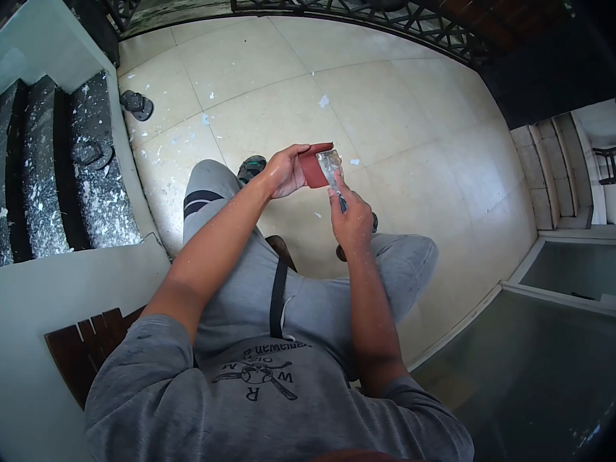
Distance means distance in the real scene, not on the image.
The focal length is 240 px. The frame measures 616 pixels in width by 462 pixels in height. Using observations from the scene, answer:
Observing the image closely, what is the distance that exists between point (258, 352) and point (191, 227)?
0.289 metres

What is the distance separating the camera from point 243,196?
435mm

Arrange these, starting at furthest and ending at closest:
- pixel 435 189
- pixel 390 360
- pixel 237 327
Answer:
pixel 435 189 → pixel 237 327 → pixel 390 360

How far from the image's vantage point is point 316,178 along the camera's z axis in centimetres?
50.7

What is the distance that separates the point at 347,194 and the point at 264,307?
0.284 metres

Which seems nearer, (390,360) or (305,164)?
(390,360)

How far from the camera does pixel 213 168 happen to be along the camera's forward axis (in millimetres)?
472

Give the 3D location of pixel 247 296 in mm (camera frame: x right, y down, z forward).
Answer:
(-120, 132, 453)

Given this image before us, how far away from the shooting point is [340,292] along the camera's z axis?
1.656 feet

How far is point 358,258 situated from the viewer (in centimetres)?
46.2

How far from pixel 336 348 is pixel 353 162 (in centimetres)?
88.9

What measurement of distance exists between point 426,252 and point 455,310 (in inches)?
41.83

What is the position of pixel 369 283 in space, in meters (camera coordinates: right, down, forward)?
(0.123, 0.102, 0.449)

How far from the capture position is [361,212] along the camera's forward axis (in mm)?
462

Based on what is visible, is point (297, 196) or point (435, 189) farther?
point (435, 189)

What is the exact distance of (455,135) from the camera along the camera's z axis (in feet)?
4.271

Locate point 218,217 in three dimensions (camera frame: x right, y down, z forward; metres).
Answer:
(-0.164, -0.026, 0.414)

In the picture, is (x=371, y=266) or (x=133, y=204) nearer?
(x=371, y=266)

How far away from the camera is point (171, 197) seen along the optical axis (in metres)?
0.967

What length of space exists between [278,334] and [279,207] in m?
0.714

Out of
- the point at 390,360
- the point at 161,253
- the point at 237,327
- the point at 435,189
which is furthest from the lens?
the point at 435,189

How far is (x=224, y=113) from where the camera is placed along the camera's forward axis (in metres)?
1.007

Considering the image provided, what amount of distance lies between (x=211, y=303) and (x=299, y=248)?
0.627m
